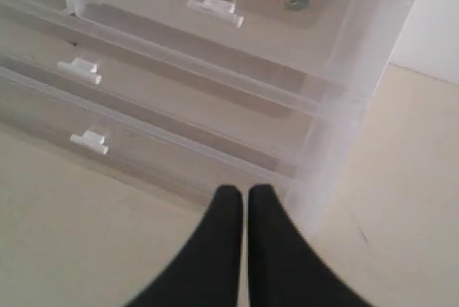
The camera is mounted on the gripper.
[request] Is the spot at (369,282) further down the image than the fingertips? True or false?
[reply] true
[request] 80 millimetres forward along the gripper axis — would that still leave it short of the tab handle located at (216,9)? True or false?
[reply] true
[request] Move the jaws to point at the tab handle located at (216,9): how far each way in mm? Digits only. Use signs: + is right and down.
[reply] [-18, -21]
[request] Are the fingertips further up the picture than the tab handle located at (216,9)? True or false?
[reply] false
